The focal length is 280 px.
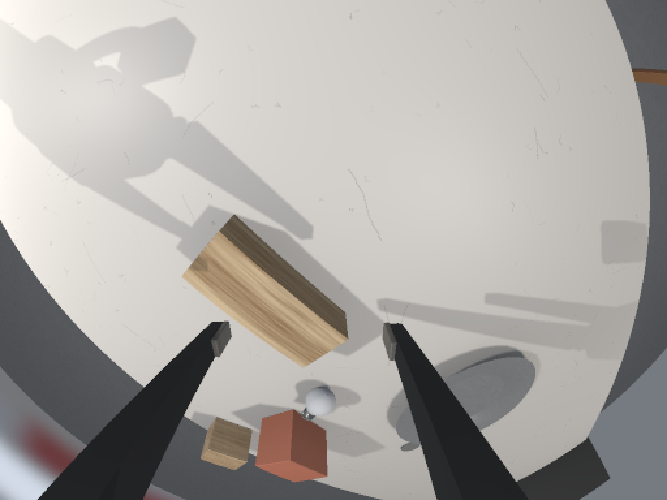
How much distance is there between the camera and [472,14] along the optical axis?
0.101m

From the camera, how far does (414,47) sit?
112 mm

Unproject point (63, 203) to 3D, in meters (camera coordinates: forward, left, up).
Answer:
(0.136, 0.201, 0.034)

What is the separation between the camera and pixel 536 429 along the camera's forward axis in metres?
0.330

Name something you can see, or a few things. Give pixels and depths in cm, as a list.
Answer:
- plate [482, 392]: 23.5 cm
- block [267, 294]: 14.3 cm
- bulb [318, 402]: 19.6 cm

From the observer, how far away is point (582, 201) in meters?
0.151

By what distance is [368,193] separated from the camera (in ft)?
0.483

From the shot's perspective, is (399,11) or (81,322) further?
(81,322)

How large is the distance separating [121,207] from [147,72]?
0.281ft

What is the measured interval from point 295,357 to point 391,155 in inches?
5.15

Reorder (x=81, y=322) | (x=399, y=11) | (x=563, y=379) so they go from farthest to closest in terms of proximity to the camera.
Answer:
1. (x=563, y=379)
2. (x=81, y=322)
3. (x=399, y=11)

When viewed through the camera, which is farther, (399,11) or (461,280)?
(461,280)

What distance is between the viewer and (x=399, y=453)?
0.297 metres

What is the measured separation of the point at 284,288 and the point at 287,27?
5.29 inches

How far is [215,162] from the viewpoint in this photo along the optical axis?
13.6 centimetres

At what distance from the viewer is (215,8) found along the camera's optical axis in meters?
0.097

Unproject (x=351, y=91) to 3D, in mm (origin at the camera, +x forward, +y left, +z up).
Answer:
(123, -9, 78)

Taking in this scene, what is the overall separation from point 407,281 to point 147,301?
0.186 metres
